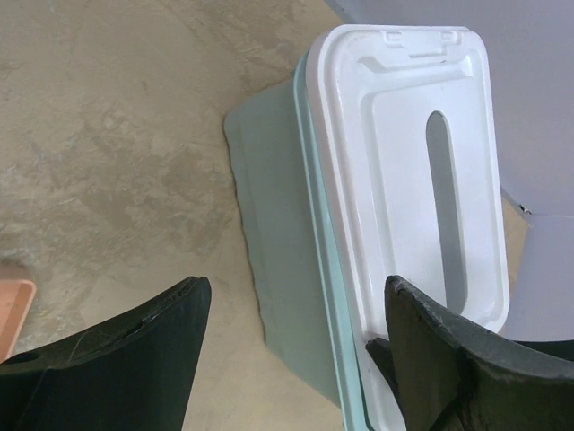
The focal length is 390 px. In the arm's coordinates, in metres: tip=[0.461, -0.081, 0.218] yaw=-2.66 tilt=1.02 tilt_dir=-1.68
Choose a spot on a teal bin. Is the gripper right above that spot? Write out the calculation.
Teal bin: pixel (269, 125)
Going straight down, the gripper lands at: (126, 241)
Gap right in the image: about 0.066 m
Gap up in the image: about 0.085 m
Image right, in the arm's axes = (cos(yaw), sin(yaw)) = (cos(-2.66), sin(-2.66)) = (-0.886, -0.463)
Image up, in the arm's axes = (-sin(yaw), cos(yaw)) = (0.463, -0.886)
Move = gap right * image right + gap up * image up = 0.066 * (-0.886, -0.463) + 0.085 * (0.463, -0.886) = (-0.019, -0.106) m
Goal = tip + move = (0.461, -0.081) + (-0.019, -0.106) = (0.442, -0.187) m
Length of the move = sqrt((-0.019)^2 + (-0.106)^2) = 0.108 m
Lined up (within 0.02 m)? 0.108 >= 0.02, so no
